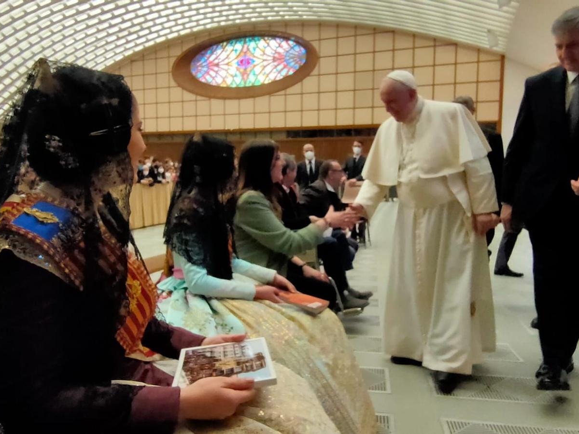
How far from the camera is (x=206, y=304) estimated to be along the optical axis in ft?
5.92

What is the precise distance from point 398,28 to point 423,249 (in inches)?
603

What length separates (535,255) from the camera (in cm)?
226

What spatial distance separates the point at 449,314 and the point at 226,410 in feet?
5.69

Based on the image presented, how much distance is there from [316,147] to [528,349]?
49.9 ft

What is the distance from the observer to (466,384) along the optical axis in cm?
243

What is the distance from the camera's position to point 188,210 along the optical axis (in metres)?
1.91

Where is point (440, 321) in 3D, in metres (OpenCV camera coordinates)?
(0.73, 0.50, 2.44)

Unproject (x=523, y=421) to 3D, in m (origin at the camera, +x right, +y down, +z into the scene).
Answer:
(0.94, 0.82, 2.04)

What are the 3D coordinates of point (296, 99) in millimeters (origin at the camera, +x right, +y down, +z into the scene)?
(241, -4105, 17795)

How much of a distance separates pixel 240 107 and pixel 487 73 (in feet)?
27.5

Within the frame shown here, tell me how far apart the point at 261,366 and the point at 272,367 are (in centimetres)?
2

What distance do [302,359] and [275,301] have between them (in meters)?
0.36

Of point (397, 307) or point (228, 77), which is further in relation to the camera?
point (228, 77)

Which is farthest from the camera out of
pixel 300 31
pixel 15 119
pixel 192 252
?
pixel 300 31

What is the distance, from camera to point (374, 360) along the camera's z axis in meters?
2.72

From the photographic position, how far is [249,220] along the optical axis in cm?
238

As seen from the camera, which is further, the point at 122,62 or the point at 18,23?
the point at 122,62

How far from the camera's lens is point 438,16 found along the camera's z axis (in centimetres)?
1438

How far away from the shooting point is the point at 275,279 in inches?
81.4

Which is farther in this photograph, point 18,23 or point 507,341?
point 18,23

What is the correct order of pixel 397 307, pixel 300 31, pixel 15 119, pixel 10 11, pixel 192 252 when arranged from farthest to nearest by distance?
pixel 300 31
pixel 10 11
pixel 397 307
pixel 192 252
pixel 15 119

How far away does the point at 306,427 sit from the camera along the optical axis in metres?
0.97
